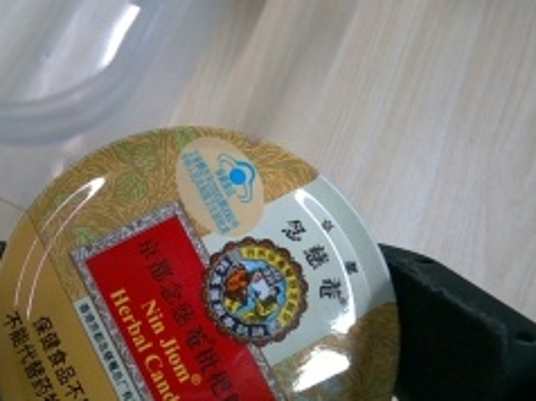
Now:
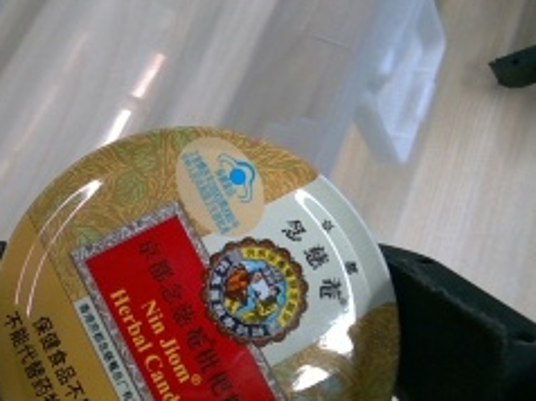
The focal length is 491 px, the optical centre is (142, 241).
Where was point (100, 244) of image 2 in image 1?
moved
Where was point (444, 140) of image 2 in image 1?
out of view
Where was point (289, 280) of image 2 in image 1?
moved
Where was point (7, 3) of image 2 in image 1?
out of view
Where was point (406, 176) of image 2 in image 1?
[336, 32]
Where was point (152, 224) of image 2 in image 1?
moved
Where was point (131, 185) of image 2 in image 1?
moved
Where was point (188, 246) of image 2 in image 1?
moved
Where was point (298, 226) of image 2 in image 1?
moved
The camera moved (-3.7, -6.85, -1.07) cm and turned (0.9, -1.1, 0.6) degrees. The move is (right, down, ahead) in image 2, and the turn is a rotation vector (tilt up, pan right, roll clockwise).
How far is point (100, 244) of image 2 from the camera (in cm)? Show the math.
In image 1: it moved, so can't triangulate
Depth ≈ 8.0 cm
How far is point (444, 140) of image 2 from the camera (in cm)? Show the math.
In image 1: out of view, so can't triangulate
Depth ≈ 26.0 cm
